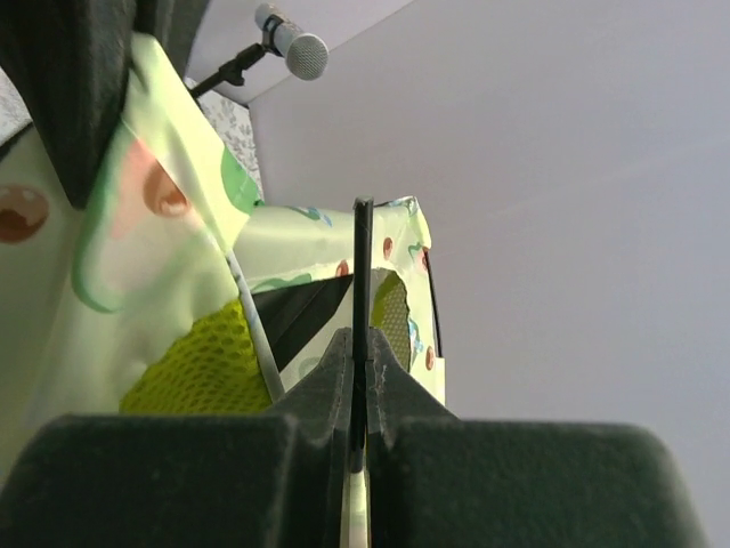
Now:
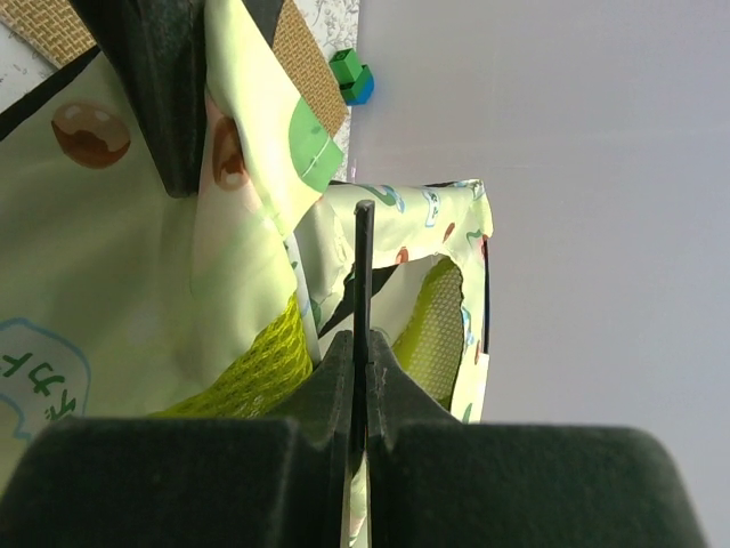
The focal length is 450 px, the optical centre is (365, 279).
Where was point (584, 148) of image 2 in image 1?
[474, 230]
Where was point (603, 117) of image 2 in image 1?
[479, 202]
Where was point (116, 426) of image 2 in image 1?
on the gripper
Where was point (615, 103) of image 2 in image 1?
[484, 190]
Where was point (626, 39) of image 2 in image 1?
[474, 142]
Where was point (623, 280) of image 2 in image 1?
[544, 328]
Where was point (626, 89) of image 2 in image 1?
[488, 177]
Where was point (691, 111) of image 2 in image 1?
[541, 182]
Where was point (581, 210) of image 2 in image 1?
[489, 280]
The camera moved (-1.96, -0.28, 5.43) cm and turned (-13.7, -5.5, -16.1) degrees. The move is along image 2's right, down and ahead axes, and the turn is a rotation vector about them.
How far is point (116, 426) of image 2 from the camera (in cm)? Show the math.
In image 1: it moves with the camera, so can't triangulate
Depth ≈ 3.4 cm
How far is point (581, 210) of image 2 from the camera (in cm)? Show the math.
In image 1: (489, 280)
Lens distortion: small
With the camera's turn undone = (489, 280) rotated by (13.7, 5.5, 16.1) degrees = (549, 213)
Shift in x = 549 − 581 = -32 px
Pixels from centre = 549 − 365 = 184 px
Depth = (focal length × move right − pixels from centre × move ahead) ÷ shift = (450 × (-1.96) − 184 × 5.43) ÷ (-32) = (-882 − 999.12) ÷ (-32) = -1881.12 ÷ (-32) = 58.8 cm
